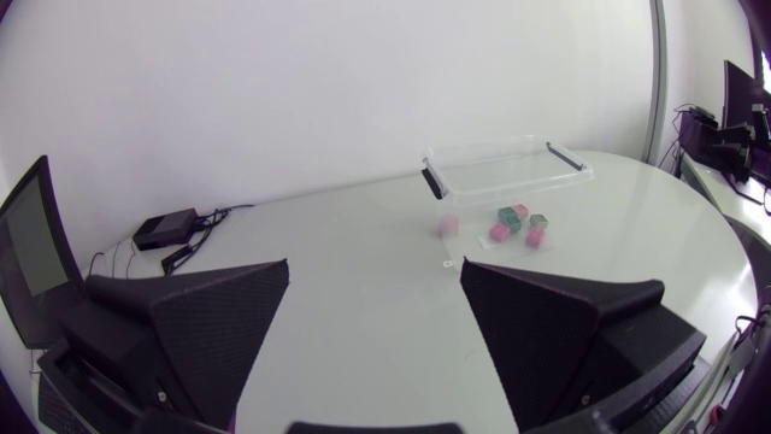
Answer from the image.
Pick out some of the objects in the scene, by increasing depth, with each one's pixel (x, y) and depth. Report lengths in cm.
green cube: [512, 223]; 42.2 cm
green cube: [536, 221]; 43.0 cm
pink cube: [499, 233]; 43.6 cm
pink cube: [535, 235]; 46.0 cm
clear plastic container: [474, 181]; 53.0 cm
black power adapter box: [175, 228]; 63.4 cm

